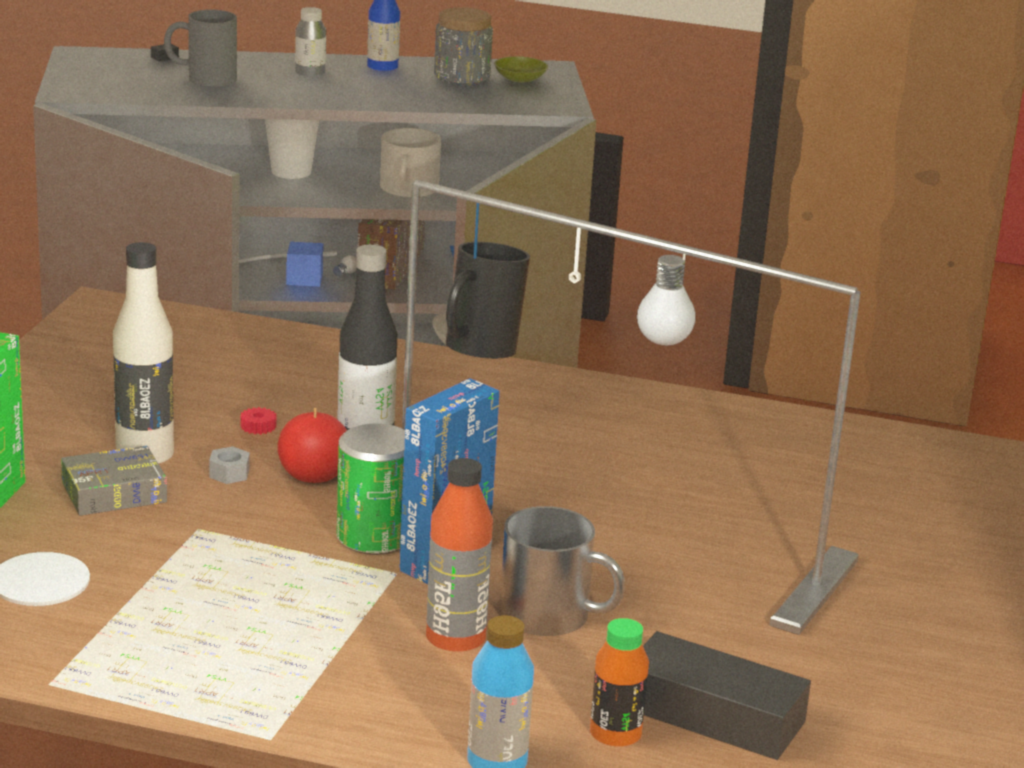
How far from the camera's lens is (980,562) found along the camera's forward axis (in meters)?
2.189

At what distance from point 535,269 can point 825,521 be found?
111.3cm

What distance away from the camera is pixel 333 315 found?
3571 mm

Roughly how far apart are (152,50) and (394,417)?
1.210 meters

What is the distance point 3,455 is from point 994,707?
97.9cm

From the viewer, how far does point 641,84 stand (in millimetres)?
5813

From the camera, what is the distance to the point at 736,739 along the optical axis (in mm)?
1876

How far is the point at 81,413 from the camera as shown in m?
2.369

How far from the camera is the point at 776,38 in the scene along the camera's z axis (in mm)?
3874

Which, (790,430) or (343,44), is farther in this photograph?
(343,44)

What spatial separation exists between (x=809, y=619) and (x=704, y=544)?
0.166 m

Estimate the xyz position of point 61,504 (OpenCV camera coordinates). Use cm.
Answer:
(-45.0, 12.0, 218.9)

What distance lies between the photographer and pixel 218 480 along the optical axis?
2250mm

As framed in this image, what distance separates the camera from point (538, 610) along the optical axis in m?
2.009

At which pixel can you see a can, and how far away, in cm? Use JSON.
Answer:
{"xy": [370, 488], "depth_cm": 209.9}

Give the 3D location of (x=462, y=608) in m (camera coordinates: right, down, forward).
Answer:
(-0.044, 0.202, 1.969)

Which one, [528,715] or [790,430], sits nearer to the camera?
[528,715]

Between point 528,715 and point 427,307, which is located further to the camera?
point 427,307

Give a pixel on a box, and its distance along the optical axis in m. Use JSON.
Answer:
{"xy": [113, 480], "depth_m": 2.178}
